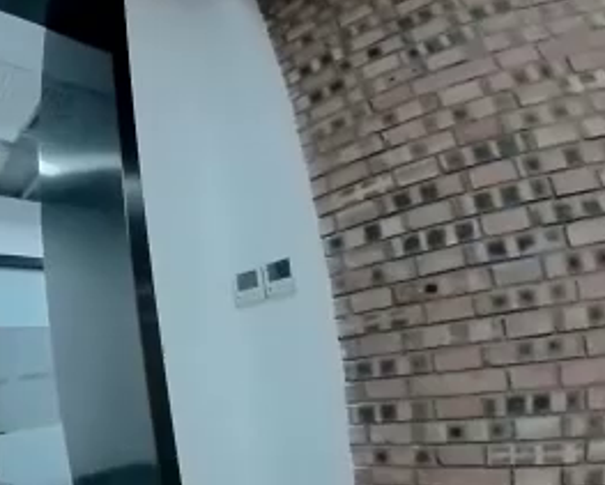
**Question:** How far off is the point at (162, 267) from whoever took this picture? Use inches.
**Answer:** The camera is 28.0 inches from the point at (162, 267).

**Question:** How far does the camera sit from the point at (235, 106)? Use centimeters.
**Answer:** 107.1 centimeters.

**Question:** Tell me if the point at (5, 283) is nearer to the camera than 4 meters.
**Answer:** yes

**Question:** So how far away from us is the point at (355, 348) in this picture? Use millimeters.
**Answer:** Looks like 958 millimeters.

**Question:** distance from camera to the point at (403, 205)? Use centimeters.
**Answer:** That's 99.2 centimeters.

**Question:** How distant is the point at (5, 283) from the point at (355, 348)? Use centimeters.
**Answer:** About 337.6 centimeters.

